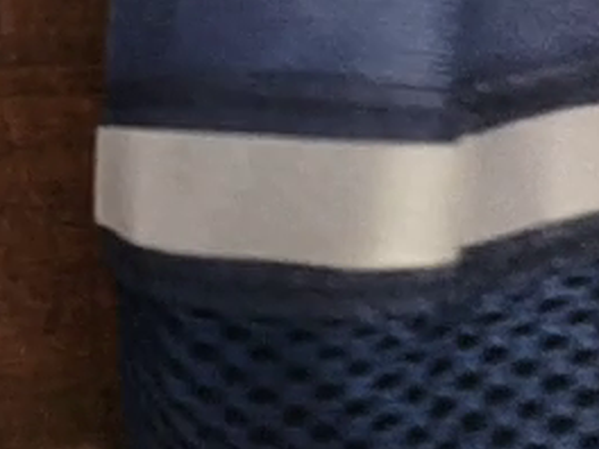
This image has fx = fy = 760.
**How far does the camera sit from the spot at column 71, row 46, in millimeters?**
94mm

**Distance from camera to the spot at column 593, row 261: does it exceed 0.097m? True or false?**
False

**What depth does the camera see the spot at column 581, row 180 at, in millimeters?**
73mm

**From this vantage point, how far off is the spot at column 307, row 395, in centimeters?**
6.6cm

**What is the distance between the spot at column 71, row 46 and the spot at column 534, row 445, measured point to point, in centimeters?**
7.3cm

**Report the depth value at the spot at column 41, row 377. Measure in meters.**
0.099m

